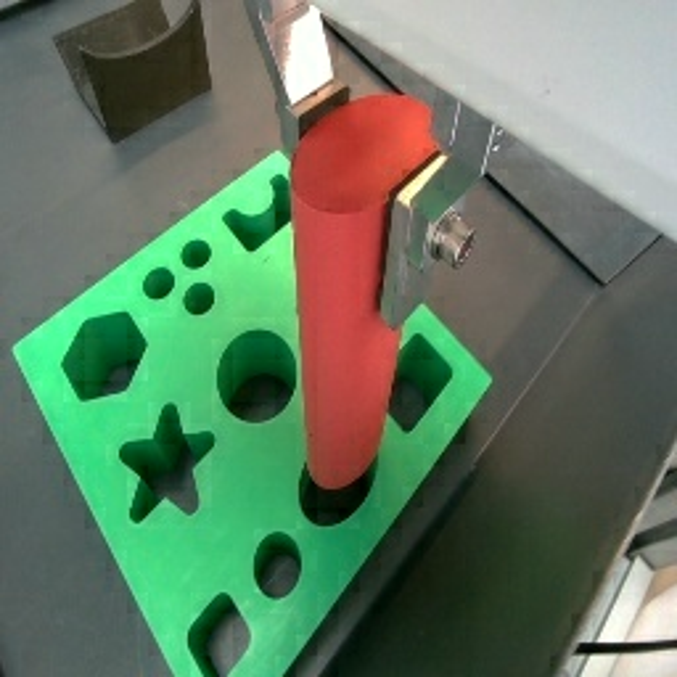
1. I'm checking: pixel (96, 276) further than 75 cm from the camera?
Nope
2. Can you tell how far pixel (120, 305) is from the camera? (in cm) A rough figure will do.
Approximately 29 cm
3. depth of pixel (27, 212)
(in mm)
Approximately 379 mm
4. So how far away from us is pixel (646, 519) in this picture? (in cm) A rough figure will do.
Approximately 30 cm
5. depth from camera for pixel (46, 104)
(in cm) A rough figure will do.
Approximately 44 cm
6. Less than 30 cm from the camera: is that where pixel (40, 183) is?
Nope
